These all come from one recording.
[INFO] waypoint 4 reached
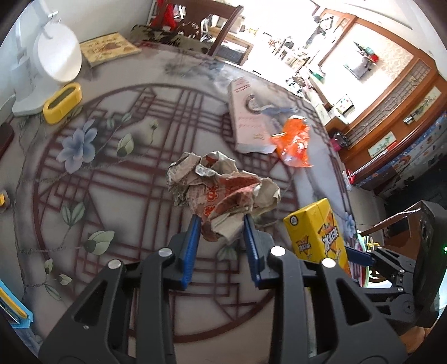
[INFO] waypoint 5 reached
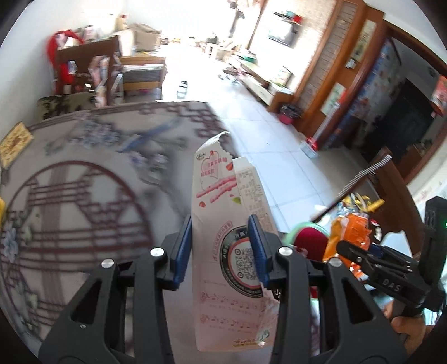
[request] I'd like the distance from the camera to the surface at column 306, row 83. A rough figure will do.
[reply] About 200 cm
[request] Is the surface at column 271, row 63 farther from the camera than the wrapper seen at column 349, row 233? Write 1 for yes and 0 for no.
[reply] 1
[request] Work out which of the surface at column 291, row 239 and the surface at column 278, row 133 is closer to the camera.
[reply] The surface at column 291, row 239
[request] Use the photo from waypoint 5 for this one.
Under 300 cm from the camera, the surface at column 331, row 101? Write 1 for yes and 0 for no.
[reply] 1
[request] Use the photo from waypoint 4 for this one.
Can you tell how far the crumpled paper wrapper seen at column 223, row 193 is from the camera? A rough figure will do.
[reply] About 12 cm
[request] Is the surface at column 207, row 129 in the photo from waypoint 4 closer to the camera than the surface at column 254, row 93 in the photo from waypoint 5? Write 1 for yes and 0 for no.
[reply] 1
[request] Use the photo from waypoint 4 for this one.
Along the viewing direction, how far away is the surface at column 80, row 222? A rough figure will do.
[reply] About 15 cm
